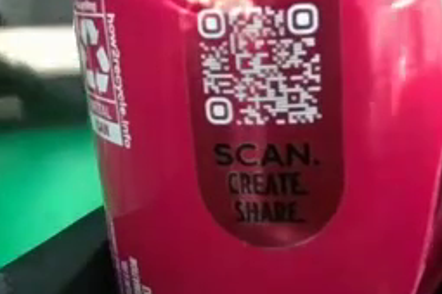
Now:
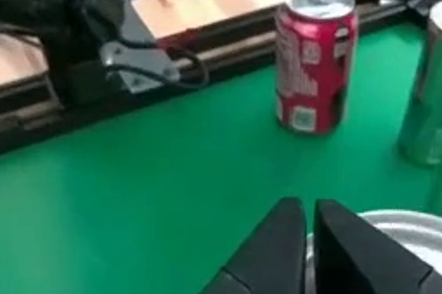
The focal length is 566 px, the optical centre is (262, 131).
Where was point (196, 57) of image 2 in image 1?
hidden
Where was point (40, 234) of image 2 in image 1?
hidden
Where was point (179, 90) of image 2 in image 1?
hidden
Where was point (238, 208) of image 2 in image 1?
hidden
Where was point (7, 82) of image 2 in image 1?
hidden
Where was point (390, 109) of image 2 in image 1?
out of view
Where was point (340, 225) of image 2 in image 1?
on the gripper
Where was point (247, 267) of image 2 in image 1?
on the gripper
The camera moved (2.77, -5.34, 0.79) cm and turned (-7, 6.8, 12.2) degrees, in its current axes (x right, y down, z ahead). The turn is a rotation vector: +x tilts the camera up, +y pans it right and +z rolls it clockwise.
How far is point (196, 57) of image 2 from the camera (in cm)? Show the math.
Same point in image 1: hidden, so can't triangulate
Estimated depth ≈ 54.4 cm
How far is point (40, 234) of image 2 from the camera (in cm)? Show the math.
Same point in image 1: hidden, so can't triangulate
Estimated depth ≈ 42.9 cm
